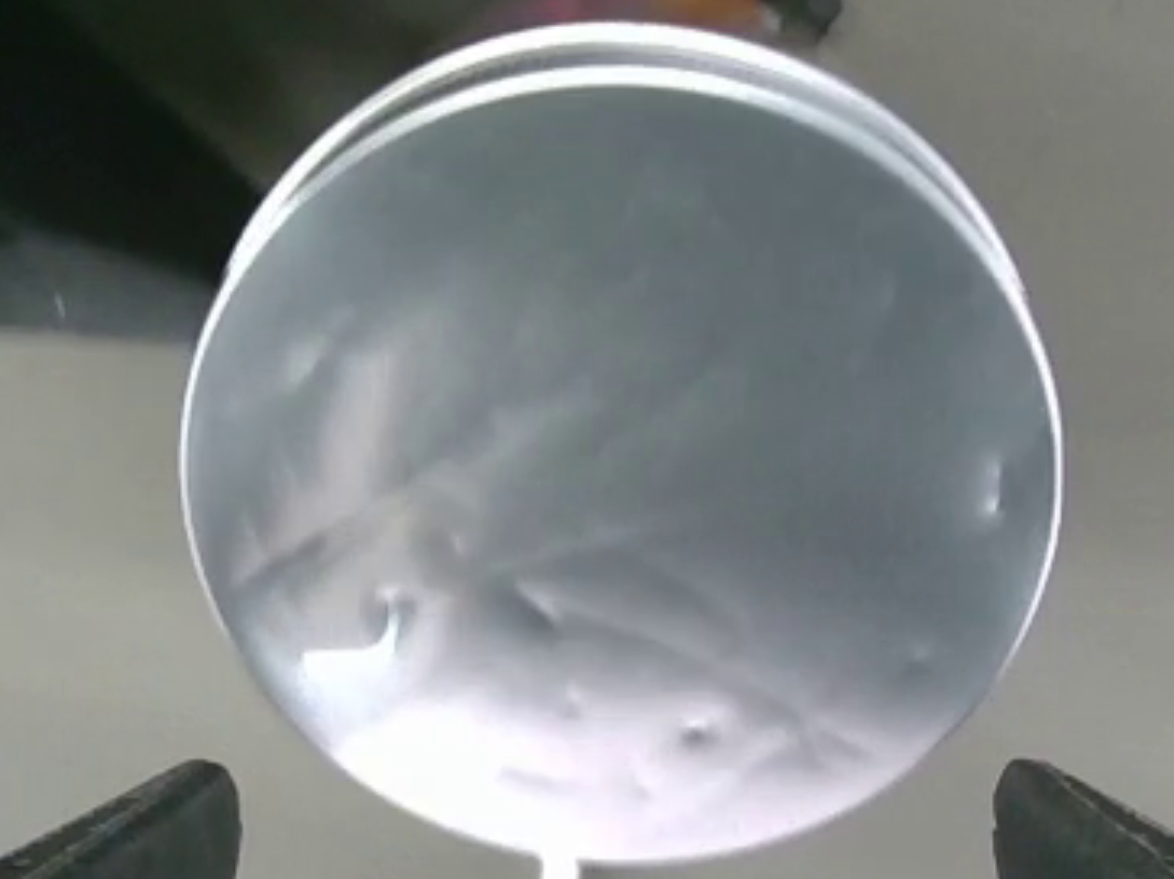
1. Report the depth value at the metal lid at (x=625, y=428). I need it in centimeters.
11.1cm
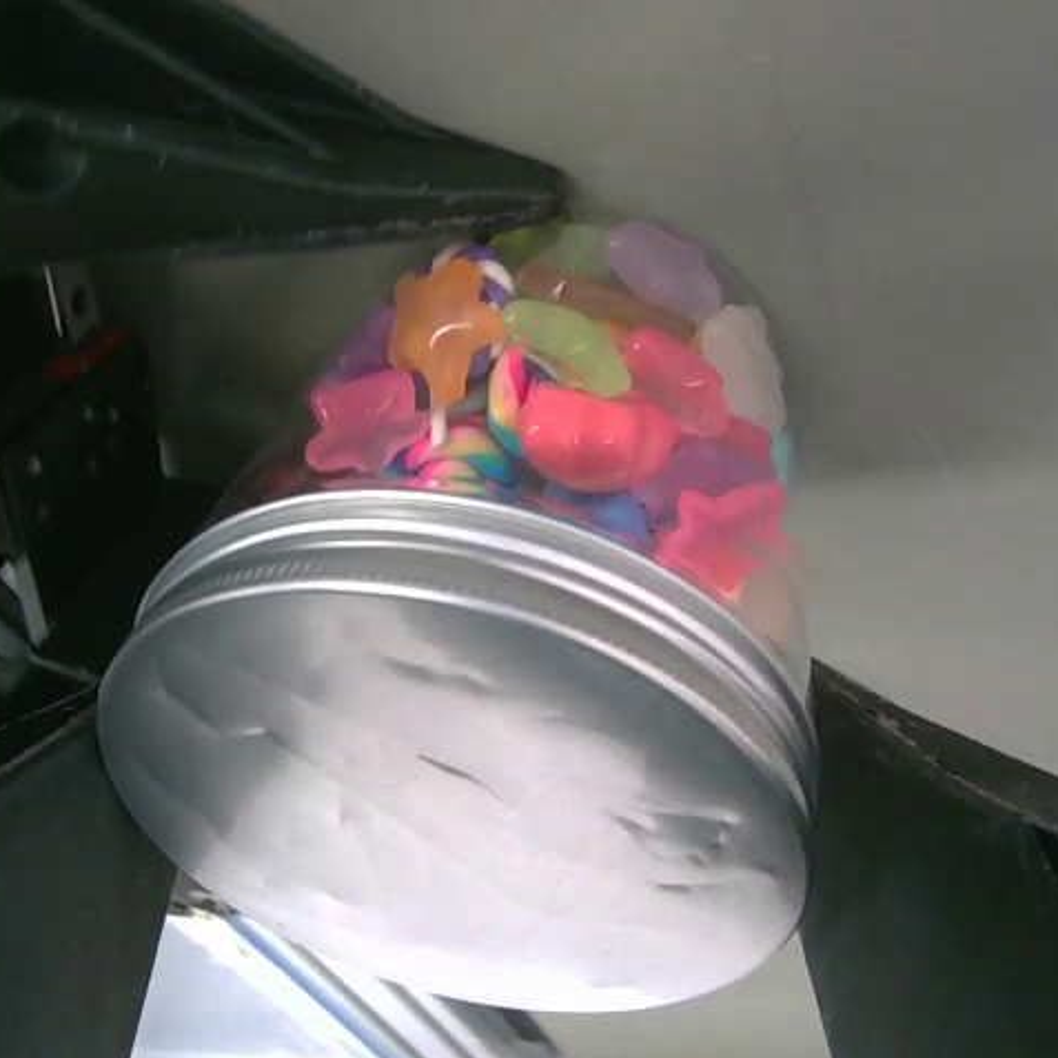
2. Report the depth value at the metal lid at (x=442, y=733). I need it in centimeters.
8.4cm
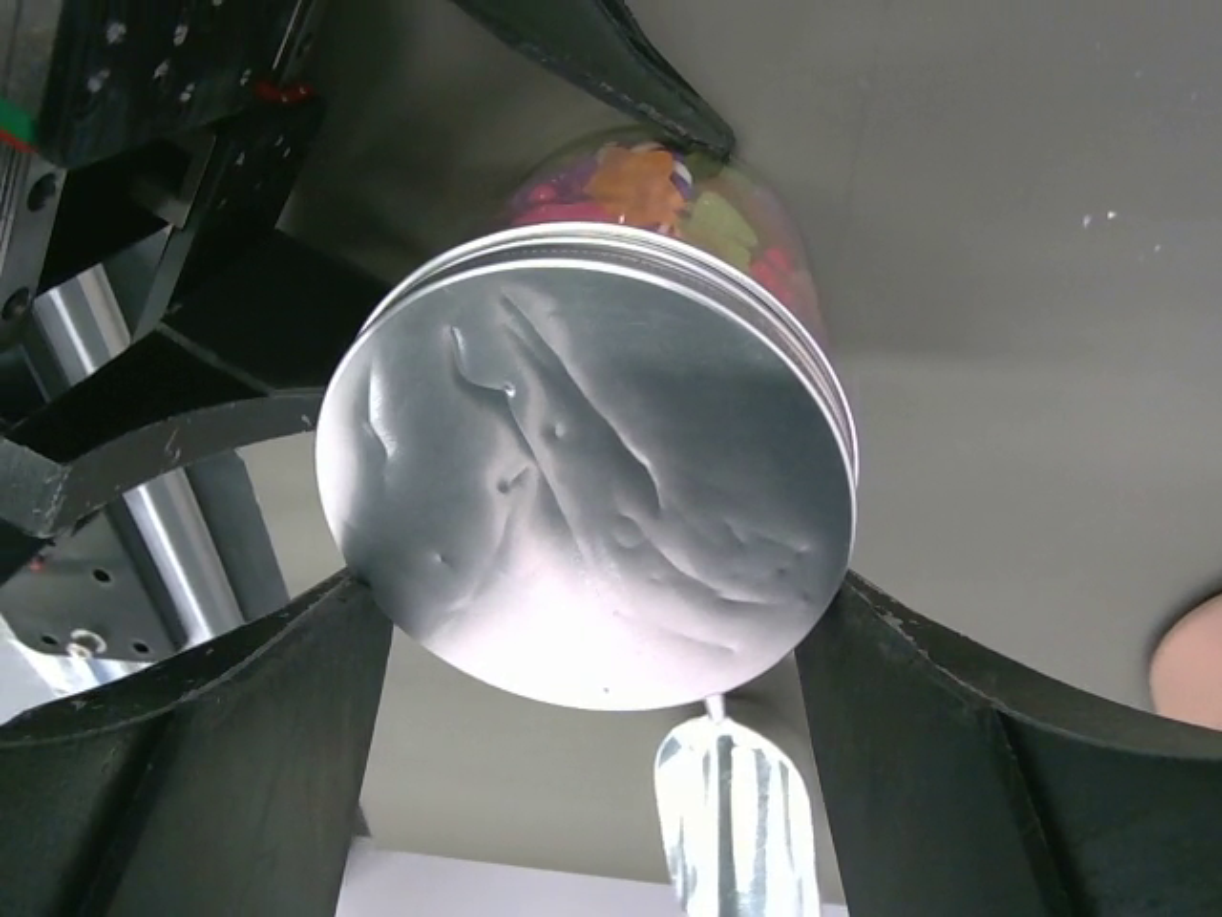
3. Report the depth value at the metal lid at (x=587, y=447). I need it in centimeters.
10.4cm
